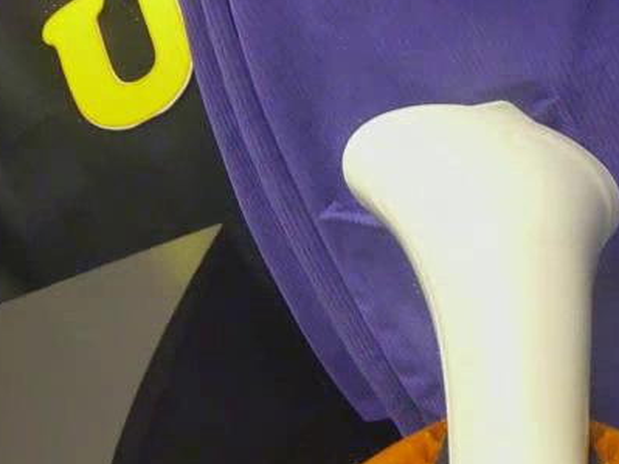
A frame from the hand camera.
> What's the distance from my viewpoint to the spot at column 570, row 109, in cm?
The spot at column 570, row 109 sits about 19.4 cm away.
